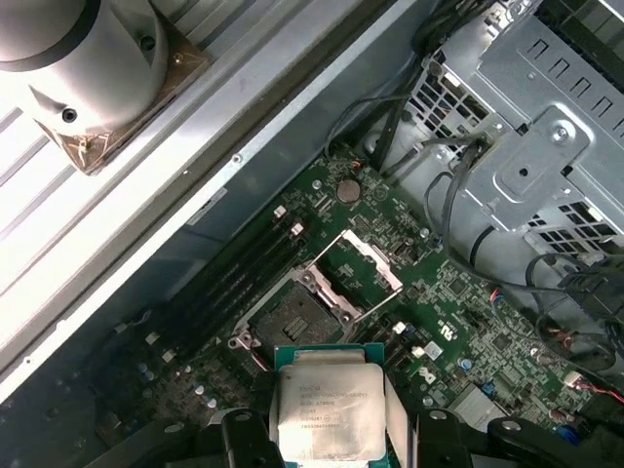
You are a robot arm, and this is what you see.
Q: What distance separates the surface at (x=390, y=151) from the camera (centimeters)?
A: 35.5 cm
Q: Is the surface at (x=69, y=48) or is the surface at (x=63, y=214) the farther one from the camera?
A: the surface at (x=63, y=214)
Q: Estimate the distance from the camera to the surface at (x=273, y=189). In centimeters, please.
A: 32.2 cm
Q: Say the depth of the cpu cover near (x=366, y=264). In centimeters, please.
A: 33.0 cm
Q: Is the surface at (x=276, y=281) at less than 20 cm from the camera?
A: no
